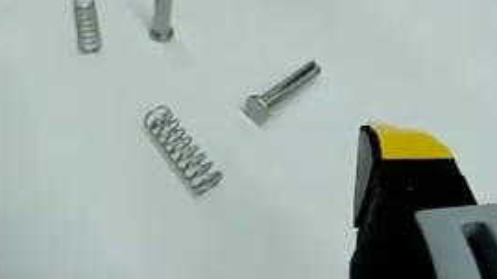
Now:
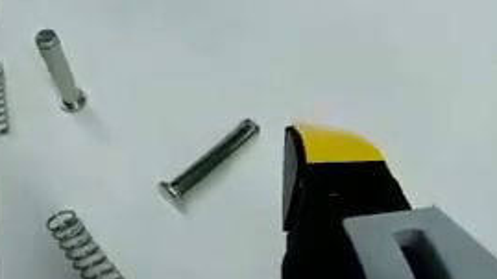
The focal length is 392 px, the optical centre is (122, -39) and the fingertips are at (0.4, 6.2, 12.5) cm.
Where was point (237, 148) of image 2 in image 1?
[304, 83]
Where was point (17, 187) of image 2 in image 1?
[110, 91]
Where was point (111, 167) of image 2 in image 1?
[198, 83]
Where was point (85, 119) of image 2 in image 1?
[172, 47]
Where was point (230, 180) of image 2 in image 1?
[298, 107]
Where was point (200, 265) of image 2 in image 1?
[277, 166]
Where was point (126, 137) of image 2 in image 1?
[209, 64]
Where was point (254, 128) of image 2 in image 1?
[317, 68]
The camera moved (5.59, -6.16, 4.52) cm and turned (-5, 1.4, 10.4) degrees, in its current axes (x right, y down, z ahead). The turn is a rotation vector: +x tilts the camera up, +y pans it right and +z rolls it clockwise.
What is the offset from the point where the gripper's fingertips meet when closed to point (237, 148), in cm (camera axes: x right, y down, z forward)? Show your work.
Same point in image 1: (304, 83)
Lens distortion: too large to triangulate
Depth by eye: about 17.9 cm
Right of the camera: about 5.9 cm
Down from the camera: about 9.6 cm
From the fingertips = (right, down, depth) - fingertips = (5.9, 9.6, 17.9) - (0.4, 6.2, 12.5) = (5.5, 3.4, 5.4) cm
Would closing now pinch that exact spot? no
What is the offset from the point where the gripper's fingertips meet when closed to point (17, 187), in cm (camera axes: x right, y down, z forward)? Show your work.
Same point in image 1: (110, 91)
Lens distortion: too large to triangulate
Depth by eye: about 17.8 cm
Right of the camera: about -5.6 cm
Down from the camera: about 12.0 cm
From the fingertips = (right, down, depth) - fingertips = (-5.6, 12.0, 17.8) - (0.4, 6.2, 12.5) = (-6.0, 5.8, 5.3) cm
Would closing now pinch that exact spot? no
